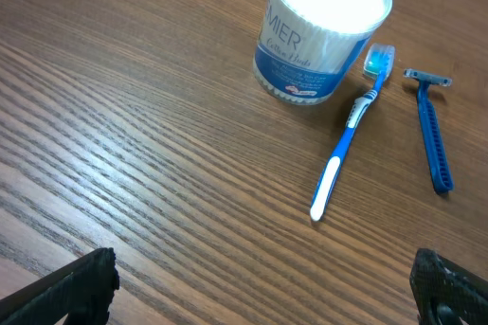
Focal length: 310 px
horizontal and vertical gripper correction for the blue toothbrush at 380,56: right by 10.5 centimetres and up by 3.0 centimetres
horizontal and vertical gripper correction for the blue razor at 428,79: right by 14.5 centimetres and up by 1.3 centimetres
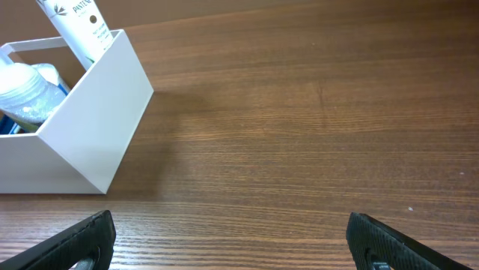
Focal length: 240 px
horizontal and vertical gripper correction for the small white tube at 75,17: left by 17.3 centimetres and up by 7.8 centimetres
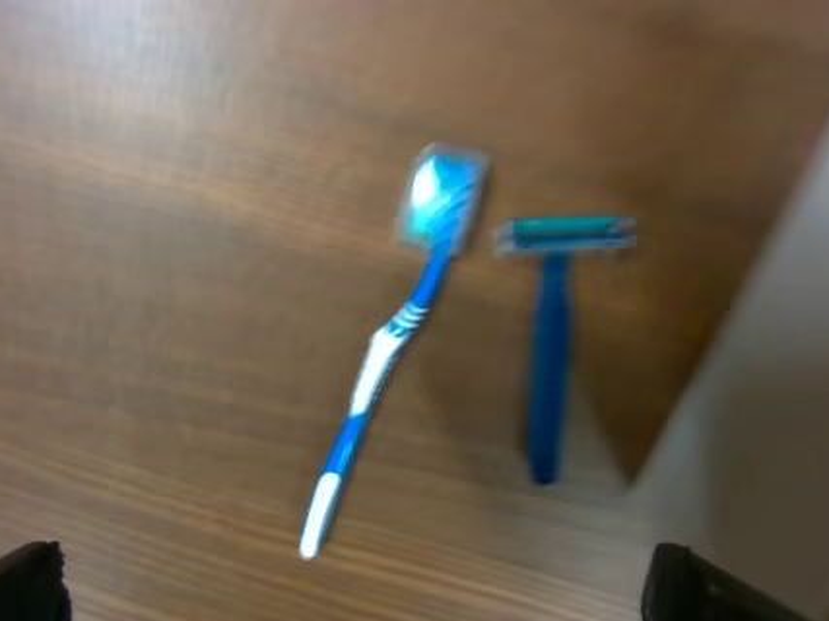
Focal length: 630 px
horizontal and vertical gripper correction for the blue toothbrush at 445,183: right by 3.1 centimetres and up by 2.7 centimetres
